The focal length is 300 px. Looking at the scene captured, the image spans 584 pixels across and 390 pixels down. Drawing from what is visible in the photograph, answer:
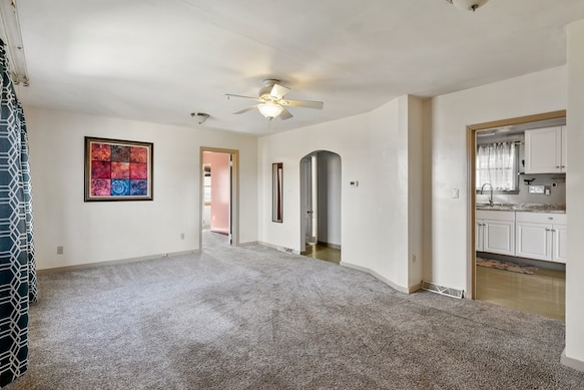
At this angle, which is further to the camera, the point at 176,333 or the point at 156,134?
the point at 156,134

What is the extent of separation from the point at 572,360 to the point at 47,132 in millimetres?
6593

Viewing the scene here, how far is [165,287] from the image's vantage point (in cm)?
394

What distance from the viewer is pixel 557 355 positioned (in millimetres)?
2484

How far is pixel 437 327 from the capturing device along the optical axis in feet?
9.57

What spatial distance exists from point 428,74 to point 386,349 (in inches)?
106

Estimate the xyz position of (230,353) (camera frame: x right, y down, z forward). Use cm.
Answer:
(-50, 128, 241)

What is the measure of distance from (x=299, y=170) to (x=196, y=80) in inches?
124

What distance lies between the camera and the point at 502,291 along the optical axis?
3947 mm

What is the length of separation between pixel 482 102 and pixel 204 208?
27.5 feet

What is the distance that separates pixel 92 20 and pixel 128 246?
4.06 meters

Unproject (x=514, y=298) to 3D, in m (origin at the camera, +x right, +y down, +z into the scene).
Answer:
(2.68, 1.25, 3.72)

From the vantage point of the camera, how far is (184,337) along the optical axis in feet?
8.68

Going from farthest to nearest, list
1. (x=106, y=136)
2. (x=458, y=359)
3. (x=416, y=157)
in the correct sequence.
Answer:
(x=106, y=136), (x=416, y=157), (x=458, y=359)

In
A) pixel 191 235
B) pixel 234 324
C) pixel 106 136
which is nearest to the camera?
pixel 234 324

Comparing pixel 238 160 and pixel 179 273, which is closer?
pixel 179 273

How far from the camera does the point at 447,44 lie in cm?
250

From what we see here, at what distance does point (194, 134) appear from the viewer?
5956 mm

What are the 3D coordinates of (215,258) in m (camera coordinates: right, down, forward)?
(-1.45, 1.19, 5.58)

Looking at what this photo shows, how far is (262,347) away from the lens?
2504 mm

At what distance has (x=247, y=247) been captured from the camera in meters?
6.58

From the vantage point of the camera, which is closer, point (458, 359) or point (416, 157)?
point (458, 359)

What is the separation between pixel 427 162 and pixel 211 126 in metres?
3.83
